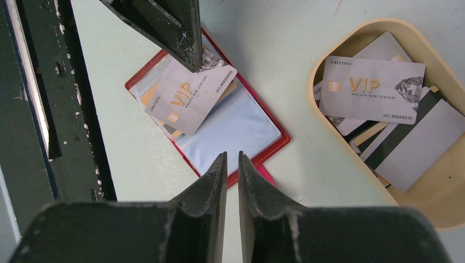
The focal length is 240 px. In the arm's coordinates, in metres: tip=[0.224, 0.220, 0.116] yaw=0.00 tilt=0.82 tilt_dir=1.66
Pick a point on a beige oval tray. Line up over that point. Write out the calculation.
Beige oval tray: at (435, 194)
Spot straight below the gripper: (241, 140)
Error right in the image ~ 0.194 m
Error up in the image ~ -0.052 m
Image right, in the arm's axes = (cos(yaw), sin(yaw)) = (cos(0.00), sin(0.00)) = (1.000, 0.000)
Image up, in the arm's axes = (-sin(yaw), cos(yaw)) = (0.000, 1.000)
Move = error right * image right + error up * image up = 0.194 * (1.000, 0.000) + (-0.052) * (0.000, 1.000) = (0.194, -0.052) m
Goal = tip + move = (0.224, 0.220) + (0.194, -0.052) = (0.418, 0.168) m
Length of the move = sqrt(0.194**2 + (-0.052)**2) = 0.201 m
Lined up already (within 0.02 m)? 0.201 >= 0.02, so no
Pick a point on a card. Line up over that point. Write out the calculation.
Card: at (372, 91)
Spot straight below the gripper: (241, 140)
Error right in the image ~ 0.118 m
Error up in the image ~ 0.048 m
Image right, in the arm's axes = (cos(yaw), sin(yaw)) = (cos(0.00), sin(0.00)) = (1.000, 0.000)
Image up, in the arm's axes = (-sin(yaw), cos(yaw)) = (0.000, 1.000)
Move = error right * image right + error up * image up = 0.118 * (1.000, 0.000) + 0.048 * (0.000, 1.000) = (0.118, 0.048) m
Goal = tip + move = (0.224, 0.220) + (0.118, 0.048) = (0.342, 0.268) m
Length of the move = sqrt(0.118**2 + 0.048**2) = 0.127 m
Lined up already (within 0.02 m)? 0.127 >= 0.02, so no
